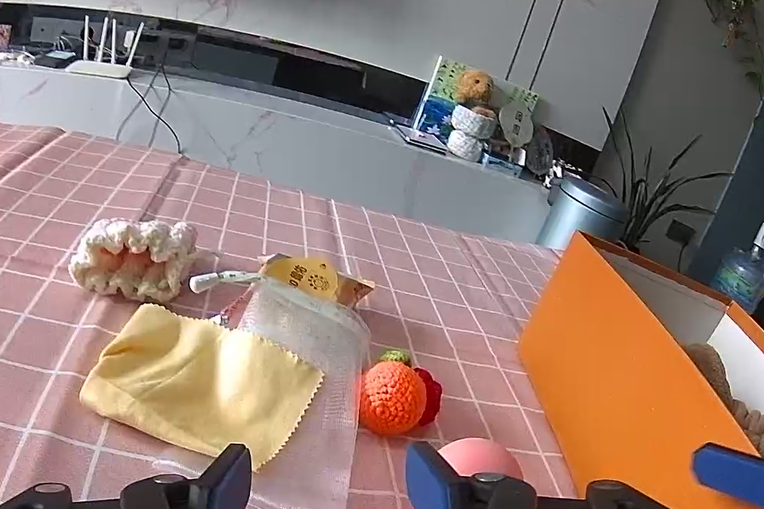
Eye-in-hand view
The orange crocheted fruit: how wide? From the image, the width of the orange crocheted fruit is estimated at 0.038 metres.
Of the two, the grey bin and the orange crocheted fruit, which is closest to the camera? Comparing the grey bin and the orange crocheted fruit, the smaller distance from the camera belongs to the orange crocheted fruit.
Give me the depth of the yellow cloth. Along the camera's viewing axis, the yellow cloth is 0.280 metres out.
